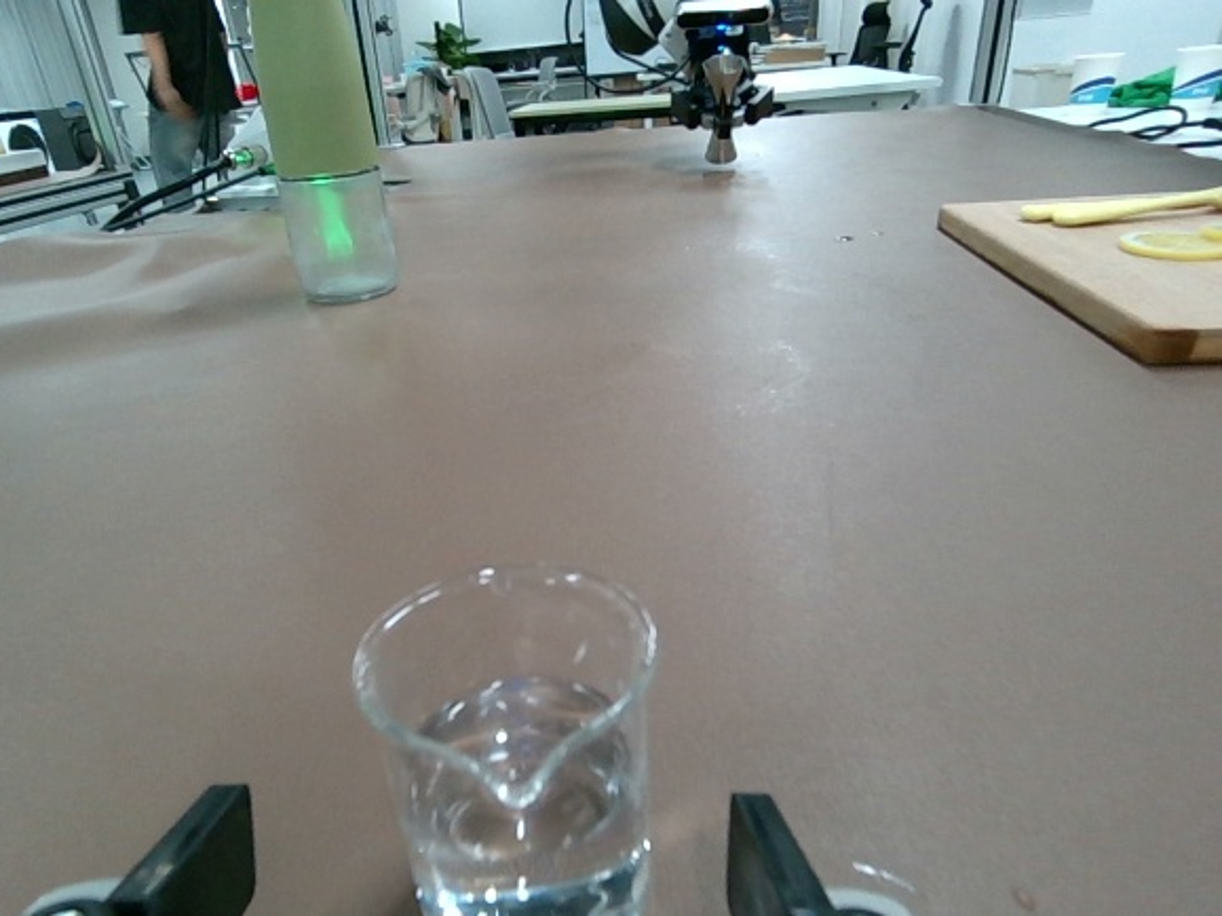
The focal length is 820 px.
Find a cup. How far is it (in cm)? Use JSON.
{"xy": [501, 680], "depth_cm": 21.3}
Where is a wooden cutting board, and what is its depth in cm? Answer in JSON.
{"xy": [1159, 307], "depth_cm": 38.4}
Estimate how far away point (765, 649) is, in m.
0.216
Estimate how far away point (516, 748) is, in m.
0.189
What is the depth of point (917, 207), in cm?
71.0
